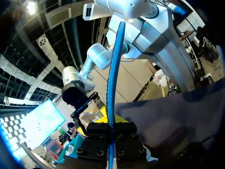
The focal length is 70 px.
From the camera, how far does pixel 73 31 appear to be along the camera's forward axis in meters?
3.349

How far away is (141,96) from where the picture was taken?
2415 mm

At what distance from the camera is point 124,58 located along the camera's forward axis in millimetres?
2627

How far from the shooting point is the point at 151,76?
8.980 ft

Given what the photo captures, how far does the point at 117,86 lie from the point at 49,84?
19.706 ft

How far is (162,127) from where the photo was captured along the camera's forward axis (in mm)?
223

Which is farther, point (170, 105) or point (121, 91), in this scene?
point (121, 91)

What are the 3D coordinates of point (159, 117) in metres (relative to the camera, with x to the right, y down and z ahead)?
(0.229, 0.152, 0.282)

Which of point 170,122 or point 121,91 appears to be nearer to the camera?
point 170,122

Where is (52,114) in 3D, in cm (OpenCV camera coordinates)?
(-129.5, 60.7, 114.0)

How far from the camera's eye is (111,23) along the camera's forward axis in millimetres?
374

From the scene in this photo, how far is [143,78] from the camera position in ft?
8.861

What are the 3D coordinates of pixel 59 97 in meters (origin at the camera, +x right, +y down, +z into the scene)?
(-5.376, 1.213, 6.211)

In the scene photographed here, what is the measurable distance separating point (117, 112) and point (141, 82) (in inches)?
86.62

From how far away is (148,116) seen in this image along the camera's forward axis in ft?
1.163

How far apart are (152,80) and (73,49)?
18.791ft

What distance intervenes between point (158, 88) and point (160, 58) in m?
1.667

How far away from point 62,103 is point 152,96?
2.792 metres

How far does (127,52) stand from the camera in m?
0.583

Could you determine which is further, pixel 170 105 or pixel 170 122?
pixel 170 105

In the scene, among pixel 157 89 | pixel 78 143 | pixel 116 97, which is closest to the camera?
pixel 78 143

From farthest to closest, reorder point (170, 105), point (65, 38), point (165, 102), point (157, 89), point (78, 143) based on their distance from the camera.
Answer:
point (65, 38)
point (157, 89)
point (78, 143)
point (165, 102)
point (170, 105)

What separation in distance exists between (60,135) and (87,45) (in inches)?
310.12
